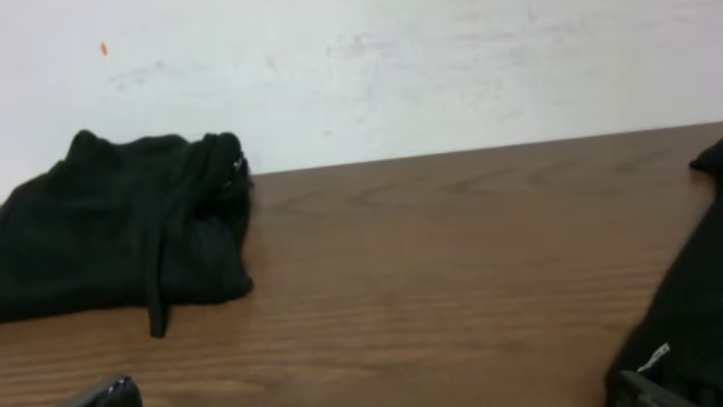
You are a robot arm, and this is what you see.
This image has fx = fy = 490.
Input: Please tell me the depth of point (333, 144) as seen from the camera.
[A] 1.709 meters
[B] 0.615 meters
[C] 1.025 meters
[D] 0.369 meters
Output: [B] 0.615 meters
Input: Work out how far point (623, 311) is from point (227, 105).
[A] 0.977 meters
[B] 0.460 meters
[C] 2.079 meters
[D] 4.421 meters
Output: [B] 0.460 meters
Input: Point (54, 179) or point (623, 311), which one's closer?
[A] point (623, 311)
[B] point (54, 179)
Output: [A] point (623, 311)
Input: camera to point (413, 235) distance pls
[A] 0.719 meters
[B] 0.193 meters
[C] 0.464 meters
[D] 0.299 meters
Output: [C] 0.464 meters
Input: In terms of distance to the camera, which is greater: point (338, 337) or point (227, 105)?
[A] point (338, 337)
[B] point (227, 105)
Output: [B] point (227, 105)
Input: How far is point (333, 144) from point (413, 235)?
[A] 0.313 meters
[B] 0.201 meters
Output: [B] 0.201 meters
